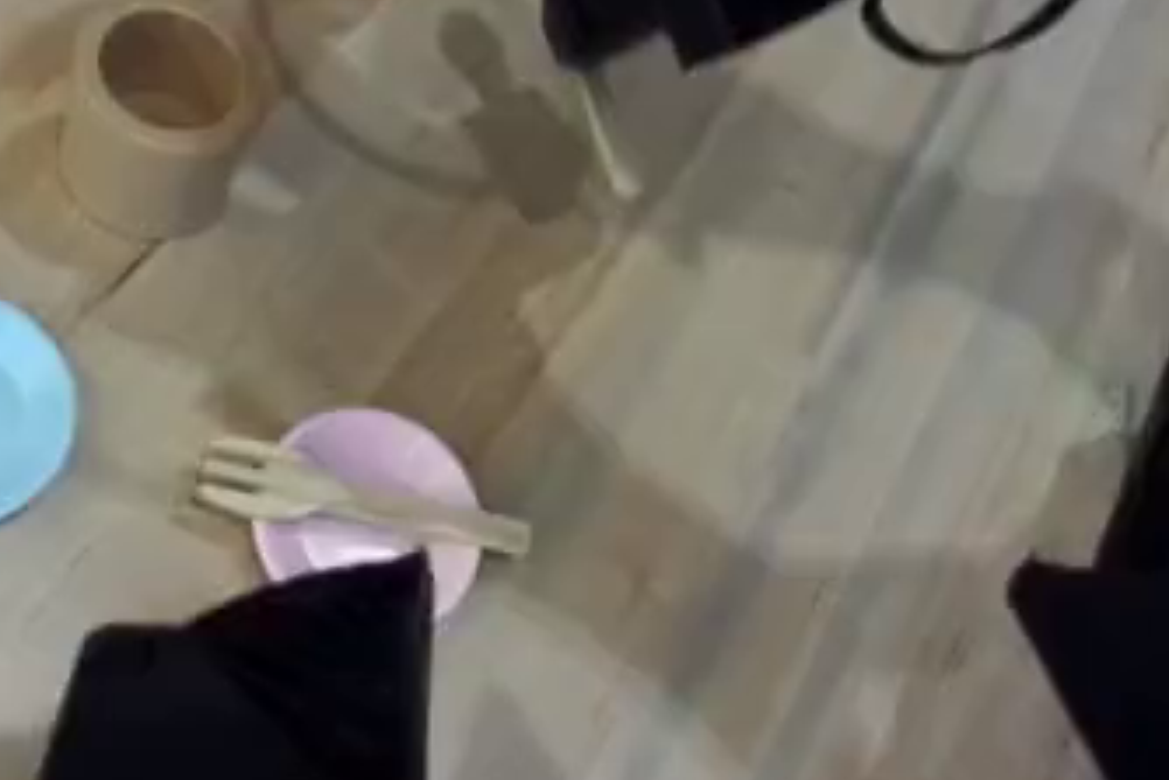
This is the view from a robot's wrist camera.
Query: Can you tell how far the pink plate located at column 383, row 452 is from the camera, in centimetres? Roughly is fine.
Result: ~44 cm.
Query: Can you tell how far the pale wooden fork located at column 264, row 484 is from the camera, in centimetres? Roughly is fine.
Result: ~41 cm.
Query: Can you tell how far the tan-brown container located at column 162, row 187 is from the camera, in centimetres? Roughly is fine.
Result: ~41 cm.
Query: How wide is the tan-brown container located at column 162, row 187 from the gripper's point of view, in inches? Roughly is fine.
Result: ~2 in.
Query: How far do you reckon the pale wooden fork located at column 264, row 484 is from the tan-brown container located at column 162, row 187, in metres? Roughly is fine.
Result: ~0.10 m.
